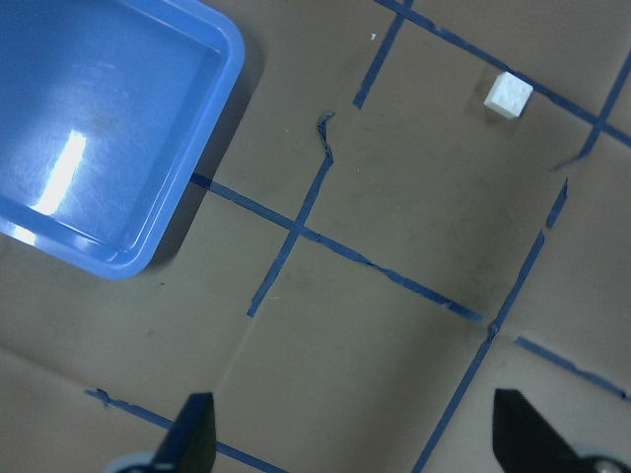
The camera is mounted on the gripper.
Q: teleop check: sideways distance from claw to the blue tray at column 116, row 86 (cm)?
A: For the fingers to line up with the blue tray at column 116, row 86, the hand should shift 20.4 centimetres left.
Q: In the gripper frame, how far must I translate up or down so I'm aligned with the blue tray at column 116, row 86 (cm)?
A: In the gripper's frame, the vertical correction needed to align with the blue tray at column 116, row 86 is 17.2 centimetres up.
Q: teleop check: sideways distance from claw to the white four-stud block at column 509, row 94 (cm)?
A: For the fingers to line up with the white four-stud block at column 509, row 94, the hand should shift 17.1 centimetres right.
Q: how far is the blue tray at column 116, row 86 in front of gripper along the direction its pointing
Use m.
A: Only counting the approach direction, the blue tray at column 116, row 86 is forward of the fingertip plane by 0.287 metres.
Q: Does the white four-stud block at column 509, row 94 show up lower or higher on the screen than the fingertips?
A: In the picture, the white four-stud block at column 509, row 94 appears higher than the fingertips.
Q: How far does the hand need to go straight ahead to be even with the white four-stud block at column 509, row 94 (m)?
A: Depth-wise, along the approach, the white four-stud block at column 509, row 94 lies in front of the fingers by 0.304 metres.
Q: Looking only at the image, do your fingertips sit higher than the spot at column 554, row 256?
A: No.
